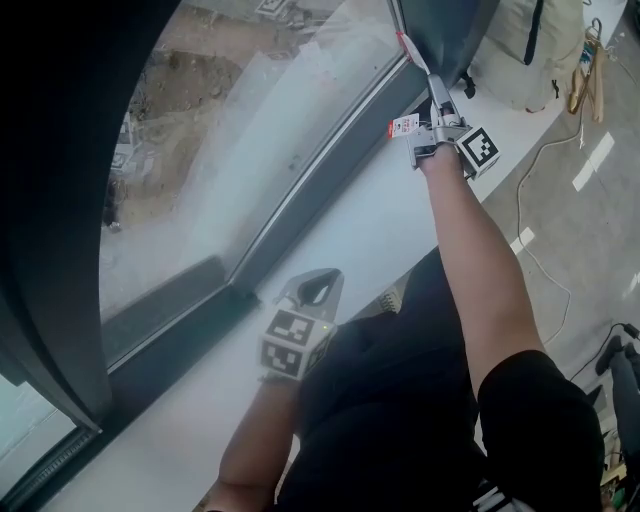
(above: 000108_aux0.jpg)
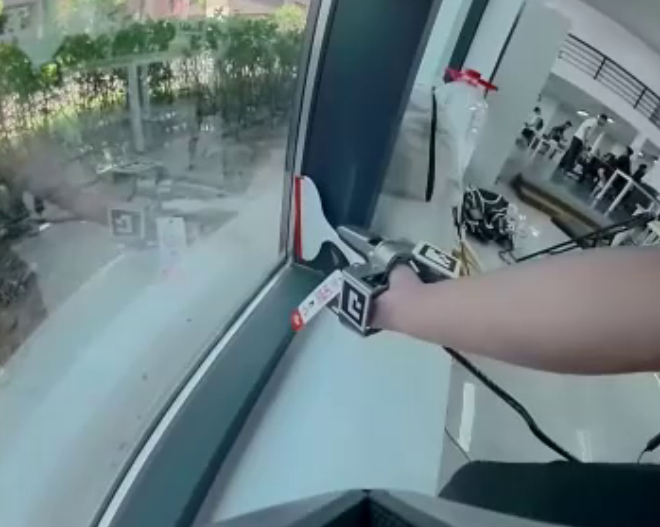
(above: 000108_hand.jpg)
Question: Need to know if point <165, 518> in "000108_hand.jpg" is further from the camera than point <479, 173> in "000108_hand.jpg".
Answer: No.

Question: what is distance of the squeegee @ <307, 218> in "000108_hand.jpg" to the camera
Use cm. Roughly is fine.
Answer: 50 cm.

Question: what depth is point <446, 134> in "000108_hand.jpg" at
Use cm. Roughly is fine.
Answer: 48 cm.

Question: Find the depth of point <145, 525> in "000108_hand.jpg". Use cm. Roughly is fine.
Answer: 19 cm.

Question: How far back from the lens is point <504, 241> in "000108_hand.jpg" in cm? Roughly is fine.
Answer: 184 cm.

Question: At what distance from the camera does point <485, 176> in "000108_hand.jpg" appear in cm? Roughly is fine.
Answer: 267 cm.

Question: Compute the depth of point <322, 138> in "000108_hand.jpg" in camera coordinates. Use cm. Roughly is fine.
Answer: 42 cm.

